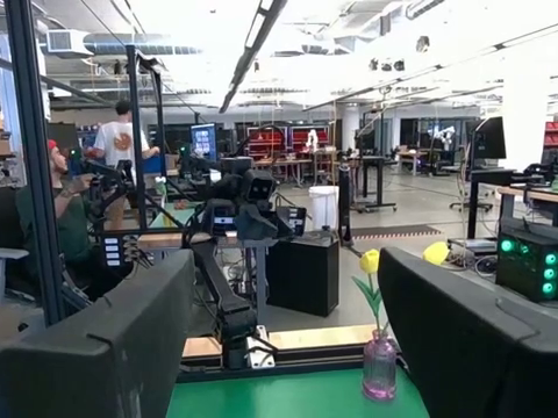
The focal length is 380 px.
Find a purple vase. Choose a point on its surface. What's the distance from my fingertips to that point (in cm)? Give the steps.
Where the fingertips would meet: at (288, 270), depth ≈ 10.9 cm
Purple vase: at (378, 369), depth ≈ 72.9 cm
Forward = object depth − fingertip depth = 72.9 − 10.9 = 62.0 cm
Right of the fingertips ≈ 23.6 cm
Down from the fingertips ≈ 30.0 cm
Straight-line distance = √(forward² + right² + down²) = √(62.0² + 23.6² + 30.0²) = 72.8 cm
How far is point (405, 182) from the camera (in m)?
5.565
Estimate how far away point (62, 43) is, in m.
4.417
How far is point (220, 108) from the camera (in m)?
5.128
